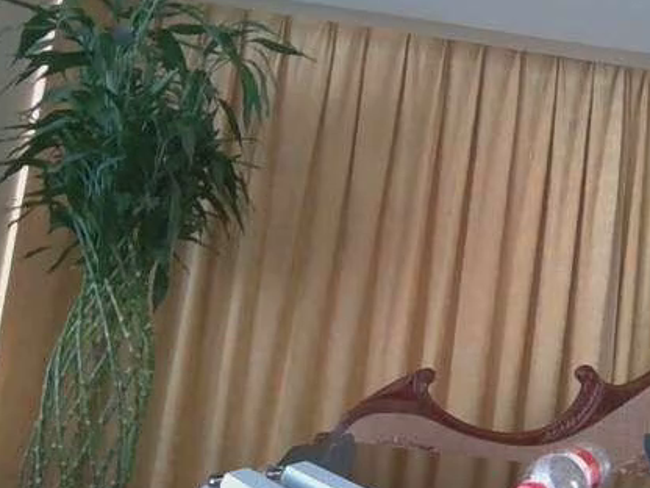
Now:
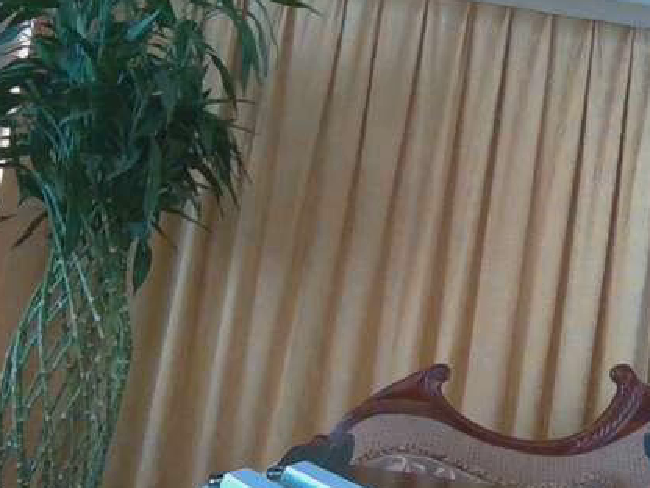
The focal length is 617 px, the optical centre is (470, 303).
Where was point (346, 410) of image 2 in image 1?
[343, 411]
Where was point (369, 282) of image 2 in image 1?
[360, 295]
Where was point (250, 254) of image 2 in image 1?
[252, 271]
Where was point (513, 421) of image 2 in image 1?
[492, 416]
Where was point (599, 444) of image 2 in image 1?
[565, 435]
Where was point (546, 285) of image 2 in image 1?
[519, 295]
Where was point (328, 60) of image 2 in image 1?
[319, 94]
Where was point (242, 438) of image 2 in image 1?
[247, 439]
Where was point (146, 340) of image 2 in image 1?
[158, 351]
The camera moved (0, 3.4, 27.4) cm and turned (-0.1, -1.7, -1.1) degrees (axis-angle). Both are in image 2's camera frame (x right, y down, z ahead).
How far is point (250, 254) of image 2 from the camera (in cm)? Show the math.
Same point in image 1: (252, 271)
Lens distortion: small
With the camera's turn undone = (252, 271) rotated by (0.1, 1.7, 1.1) degrees = (273, 266)
Disparity in x = 273 - 250 = 23 px
Pixels from centre = 273 - 470 = -197 px
Depth = (focal length * move right - pixels from centre * move ahead) / disparity = (617 * 0 - (-197) * 27.4) / 23 = (0 - (-5397.8)) / 23 = 5397.8 / 23 = 234.7 cm
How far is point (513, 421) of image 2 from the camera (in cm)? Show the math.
Same point in image 1: (492, 416)
Lens distortion: small
With the camera's turn undone = (492, 416) rotated by (0.1, 1.7, 1.1) degrees = (508, 416)
Disparity in x = 508 - 513 = -5 px, too small to triangulate
Estimated depth ≈ 238.6 cm
